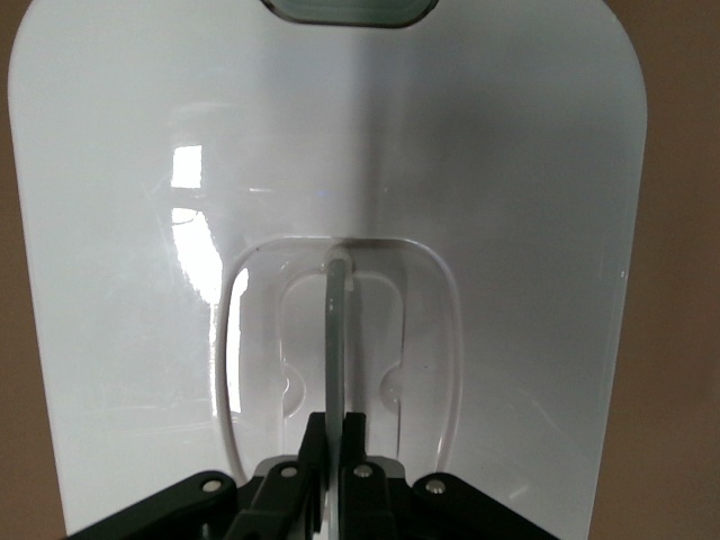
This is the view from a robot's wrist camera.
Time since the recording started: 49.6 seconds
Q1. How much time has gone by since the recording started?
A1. 49.6 seconds

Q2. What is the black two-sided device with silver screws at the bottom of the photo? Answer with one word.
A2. Gripper

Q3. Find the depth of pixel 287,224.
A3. approximately 0.179 m

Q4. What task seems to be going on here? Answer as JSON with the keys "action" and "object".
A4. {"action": "grasp", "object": "thin handle"}

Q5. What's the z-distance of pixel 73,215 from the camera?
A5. approximately 0.170 m

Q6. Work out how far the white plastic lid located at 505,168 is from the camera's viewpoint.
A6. approximately 0.180 m

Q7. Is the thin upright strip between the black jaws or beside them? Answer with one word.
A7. Between

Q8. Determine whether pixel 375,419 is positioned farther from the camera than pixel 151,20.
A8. yes

